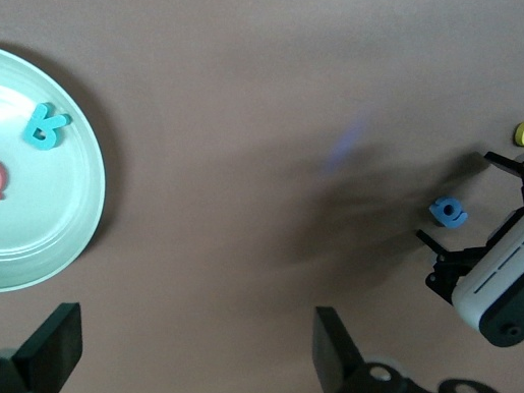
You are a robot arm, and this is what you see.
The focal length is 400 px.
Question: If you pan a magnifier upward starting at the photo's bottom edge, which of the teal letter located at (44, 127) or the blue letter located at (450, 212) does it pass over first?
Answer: the blue letter

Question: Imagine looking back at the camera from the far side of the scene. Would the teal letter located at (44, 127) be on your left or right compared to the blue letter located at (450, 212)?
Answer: right

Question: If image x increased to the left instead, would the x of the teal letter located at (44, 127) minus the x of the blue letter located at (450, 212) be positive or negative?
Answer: positive

